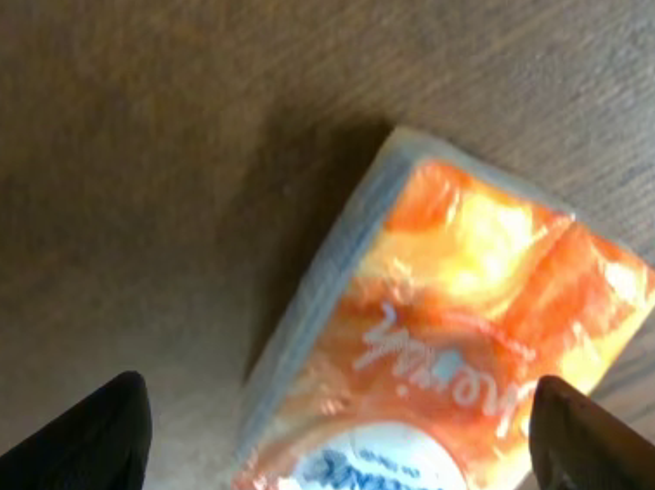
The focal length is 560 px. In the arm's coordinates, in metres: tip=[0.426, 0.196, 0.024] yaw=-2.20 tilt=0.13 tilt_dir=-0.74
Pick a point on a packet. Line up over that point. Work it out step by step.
Packet: at (466, 296)
Going straight down, the gripper lands at: (335, 389)
Gap right in the image ~ 0.021 m
Gap up in the image ~ 0.018 m
Image right, in the arm's axes = (cos(yaw), sin(yaw)) = (cos(-2.20), sin(-2.20)) = (-0.589, -0.808)
Image up, in the arm's axes = (-sin(yaw), cos(yaw)) = (0.808, -0.589)
Move = gap right * image right + gap up * image up = 0.021 * (-0.589, -0.808) + 0.018 * (0.808, -0.589) = (0.002, -0.028) m
New position = tip + move = (0.426, 0.196) + (0.002, -0.028) = (0.428, 0.168) m
Distance to move = sqrt(0.002**2 + (-0.028)**2) = 0.028 m
Already lined up (within 0.02 m)? 0.028 >= 0.02, so no
